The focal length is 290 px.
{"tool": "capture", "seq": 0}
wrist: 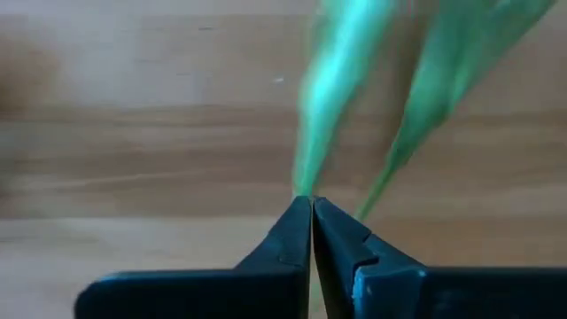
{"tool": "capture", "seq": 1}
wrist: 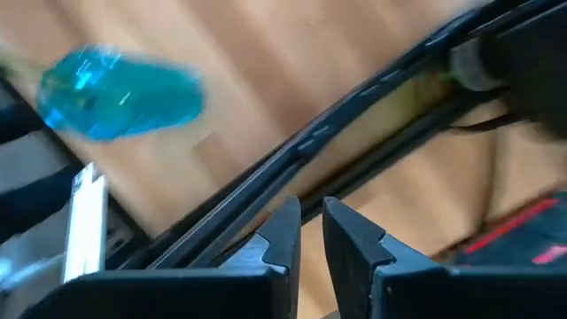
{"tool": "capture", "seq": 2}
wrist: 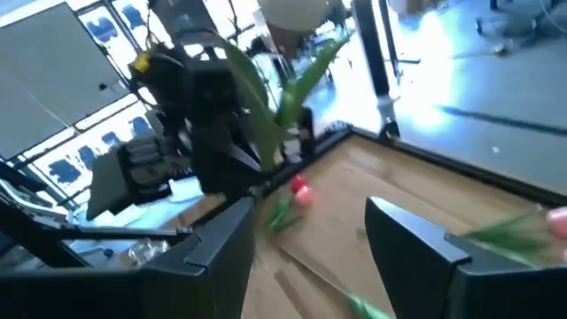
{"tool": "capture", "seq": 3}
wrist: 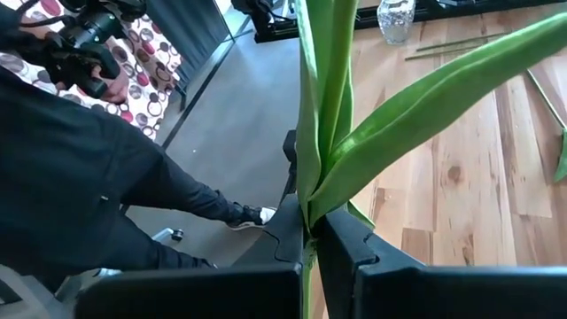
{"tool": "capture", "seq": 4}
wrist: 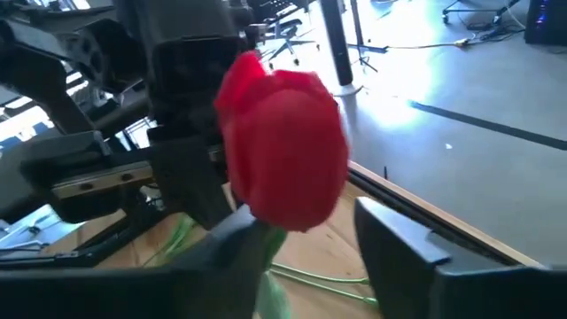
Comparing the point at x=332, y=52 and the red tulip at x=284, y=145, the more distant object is the point at x=332, y=52.
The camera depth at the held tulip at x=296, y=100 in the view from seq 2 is 17.0 cm.
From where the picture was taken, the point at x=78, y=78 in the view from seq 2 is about 257.1 cm away.
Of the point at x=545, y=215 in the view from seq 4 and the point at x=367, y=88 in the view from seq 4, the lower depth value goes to the point at x=545, y=215 in the view from seq 4.
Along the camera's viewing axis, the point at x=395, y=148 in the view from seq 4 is 186.0 cm out.
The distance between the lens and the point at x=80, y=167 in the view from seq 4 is 15.5 cm.
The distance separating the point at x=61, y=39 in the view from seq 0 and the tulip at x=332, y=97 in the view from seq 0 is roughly 11.3 cm.
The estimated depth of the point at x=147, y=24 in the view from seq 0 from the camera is 11.3 cm.
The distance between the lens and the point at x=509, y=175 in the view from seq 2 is 51.2 cm.
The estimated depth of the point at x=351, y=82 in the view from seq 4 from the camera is 258.5 cm.
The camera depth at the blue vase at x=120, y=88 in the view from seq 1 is 16.7 cm.
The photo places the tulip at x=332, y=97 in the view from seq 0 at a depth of 12.3 cm.
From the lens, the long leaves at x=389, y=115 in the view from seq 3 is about 8.8 cm away.
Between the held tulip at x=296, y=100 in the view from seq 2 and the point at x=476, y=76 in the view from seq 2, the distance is 286.8 cm.
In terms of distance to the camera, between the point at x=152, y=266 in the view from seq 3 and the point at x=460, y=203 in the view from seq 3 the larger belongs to the point at x=152, y=266 in the view from seq 3.
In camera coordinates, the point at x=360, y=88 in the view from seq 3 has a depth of 62.4 cm.
